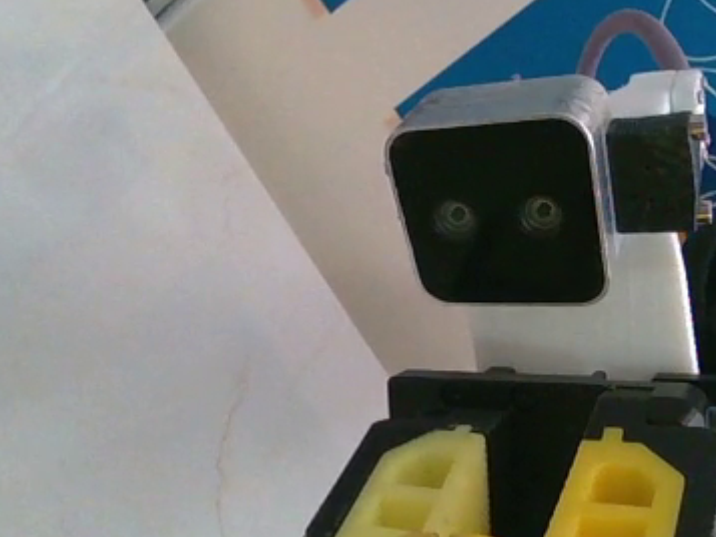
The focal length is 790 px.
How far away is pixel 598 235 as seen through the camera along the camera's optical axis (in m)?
0.146

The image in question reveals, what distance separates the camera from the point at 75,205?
0.500m

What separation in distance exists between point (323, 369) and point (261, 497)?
0.535ft

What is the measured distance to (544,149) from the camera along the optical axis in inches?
5.58

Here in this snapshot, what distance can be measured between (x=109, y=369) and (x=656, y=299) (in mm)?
348

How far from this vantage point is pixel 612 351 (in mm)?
164

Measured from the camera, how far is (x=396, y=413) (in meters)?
0.178

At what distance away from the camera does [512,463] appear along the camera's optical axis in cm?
16.4

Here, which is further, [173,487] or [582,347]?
[173,487]

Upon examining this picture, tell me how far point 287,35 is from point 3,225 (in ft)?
1.363

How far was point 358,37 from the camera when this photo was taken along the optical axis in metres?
0.757

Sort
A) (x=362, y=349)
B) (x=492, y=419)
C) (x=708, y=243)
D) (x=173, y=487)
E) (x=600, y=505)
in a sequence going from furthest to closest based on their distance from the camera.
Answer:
(x=362, y=349)
(x=173, y=487)
(x=708, y=243)
(x=492, y=419)
(x=600, y=505)

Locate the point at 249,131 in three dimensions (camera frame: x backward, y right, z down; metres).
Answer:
(-0.803, -0.106, -0.137)

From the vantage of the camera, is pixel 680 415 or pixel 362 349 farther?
pixel 362 349

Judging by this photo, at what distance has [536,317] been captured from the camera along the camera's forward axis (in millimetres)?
168

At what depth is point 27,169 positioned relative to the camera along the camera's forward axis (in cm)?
48.3

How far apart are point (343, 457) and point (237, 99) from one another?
1.311ft

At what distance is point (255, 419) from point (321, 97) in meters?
0.371

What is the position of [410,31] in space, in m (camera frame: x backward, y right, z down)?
(-0.738, 0.050, -0.222)

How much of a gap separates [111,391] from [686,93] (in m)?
0.361

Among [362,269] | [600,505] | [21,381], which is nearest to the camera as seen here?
[600,505]

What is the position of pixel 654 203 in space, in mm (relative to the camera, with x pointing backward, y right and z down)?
(-141, 55, -12)
